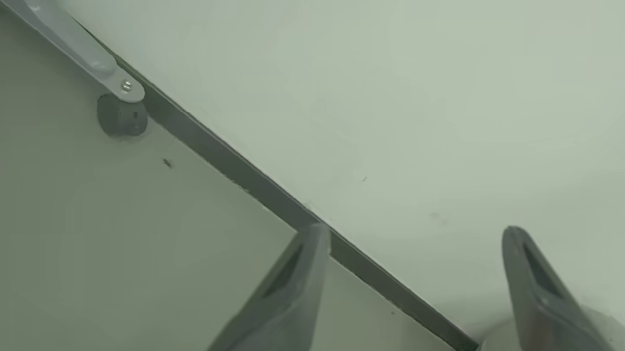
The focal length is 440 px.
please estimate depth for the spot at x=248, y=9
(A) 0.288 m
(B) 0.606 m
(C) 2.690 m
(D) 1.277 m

(B) 0.606 m

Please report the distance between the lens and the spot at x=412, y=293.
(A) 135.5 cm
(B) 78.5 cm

(B) 78.5 cm

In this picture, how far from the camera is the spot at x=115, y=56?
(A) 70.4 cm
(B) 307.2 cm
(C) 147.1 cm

(A) 70.4 cm

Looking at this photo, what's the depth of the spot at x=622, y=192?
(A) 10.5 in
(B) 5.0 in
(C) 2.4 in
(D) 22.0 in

(D) 22.0 in

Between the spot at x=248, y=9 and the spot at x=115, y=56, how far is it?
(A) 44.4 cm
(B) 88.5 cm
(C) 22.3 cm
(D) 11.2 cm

(C) 22.3 cm

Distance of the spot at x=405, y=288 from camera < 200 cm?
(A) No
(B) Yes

(B) Yes

